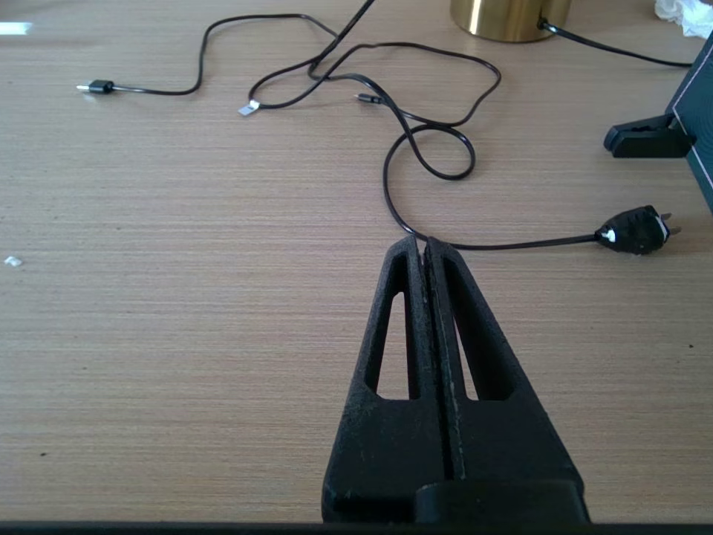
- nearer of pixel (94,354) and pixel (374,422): Pixel (374,422)
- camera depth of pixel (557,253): 33.6 cm
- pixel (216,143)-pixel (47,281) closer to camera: Pixel (47,281)
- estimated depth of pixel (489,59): 46.2 cm
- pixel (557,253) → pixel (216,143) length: 28.6 cm
